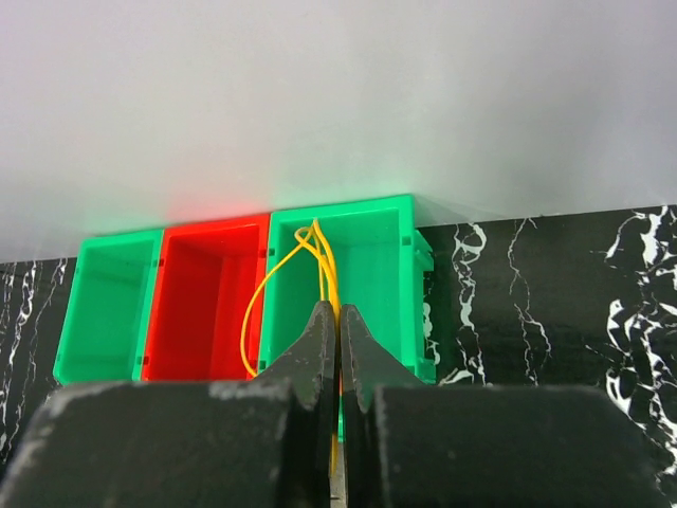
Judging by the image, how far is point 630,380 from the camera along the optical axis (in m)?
0.283

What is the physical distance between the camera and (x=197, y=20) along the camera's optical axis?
0.162 metres

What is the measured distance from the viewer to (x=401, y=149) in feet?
0.822

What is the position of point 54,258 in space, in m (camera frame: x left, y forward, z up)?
(0.409, 0.582, 0.000)

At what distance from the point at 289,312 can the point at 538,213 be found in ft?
0.710

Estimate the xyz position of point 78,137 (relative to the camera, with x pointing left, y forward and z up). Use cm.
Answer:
(16.1, 25.0, 7.4)

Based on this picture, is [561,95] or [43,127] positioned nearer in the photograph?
[561,95]

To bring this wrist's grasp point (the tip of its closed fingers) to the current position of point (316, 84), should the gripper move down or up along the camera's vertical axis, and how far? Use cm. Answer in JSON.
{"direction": "up", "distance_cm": 10.2}

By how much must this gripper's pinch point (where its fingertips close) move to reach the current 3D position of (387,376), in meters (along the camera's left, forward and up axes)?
(-0.011, -0.066, -0.004)

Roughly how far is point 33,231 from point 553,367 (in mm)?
525

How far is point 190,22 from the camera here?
0.164 metres

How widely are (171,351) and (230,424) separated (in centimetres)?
38.4

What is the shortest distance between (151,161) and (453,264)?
0.807 ft

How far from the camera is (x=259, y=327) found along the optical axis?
323mm

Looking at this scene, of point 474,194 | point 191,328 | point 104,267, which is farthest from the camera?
point 104,267

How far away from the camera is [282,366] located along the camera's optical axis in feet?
0.292

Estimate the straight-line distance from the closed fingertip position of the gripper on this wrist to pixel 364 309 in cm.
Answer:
22.3

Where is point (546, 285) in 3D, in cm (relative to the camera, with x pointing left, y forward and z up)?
(-15.8, 32.0, -2.1)

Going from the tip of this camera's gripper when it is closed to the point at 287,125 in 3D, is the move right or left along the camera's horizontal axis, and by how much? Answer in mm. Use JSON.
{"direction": "left", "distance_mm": 29}

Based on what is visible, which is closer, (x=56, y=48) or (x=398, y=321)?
(x=56, y=48)

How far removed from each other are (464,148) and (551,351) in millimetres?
170

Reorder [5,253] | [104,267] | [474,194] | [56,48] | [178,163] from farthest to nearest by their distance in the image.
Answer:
[5,253] → [104,267] → [474,194] → [178,163] → [56,48]

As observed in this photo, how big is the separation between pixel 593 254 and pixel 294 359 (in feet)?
0.983

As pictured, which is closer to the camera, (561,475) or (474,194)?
(561,475)

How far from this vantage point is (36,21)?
6.55 inches

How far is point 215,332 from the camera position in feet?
1.410

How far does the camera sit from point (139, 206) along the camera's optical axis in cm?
35.8
